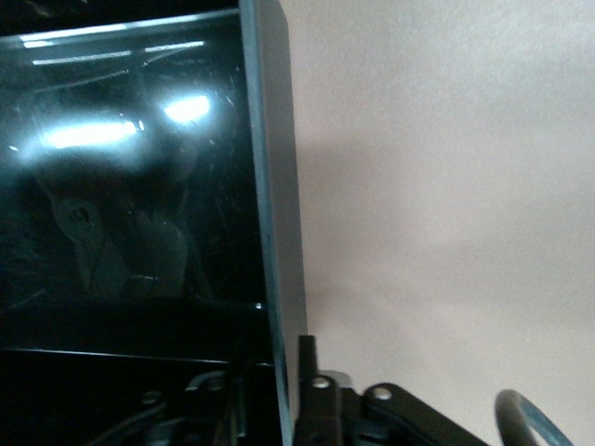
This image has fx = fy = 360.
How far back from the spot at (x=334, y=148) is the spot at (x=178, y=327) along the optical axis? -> 41 millimetres
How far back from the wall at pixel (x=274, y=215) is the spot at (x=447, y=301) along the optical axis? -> 105 millimetres
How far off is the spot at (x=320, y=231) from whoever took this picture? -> 210 millimetres
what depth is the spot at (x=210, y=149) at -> 196 millimetres
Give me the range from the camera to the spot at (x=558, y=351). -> 212 millimetres
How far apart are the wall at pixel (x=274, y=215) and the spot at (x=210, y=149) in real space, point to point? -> 105 millimetres
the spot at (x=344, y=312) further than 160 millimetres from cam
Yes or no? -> yes
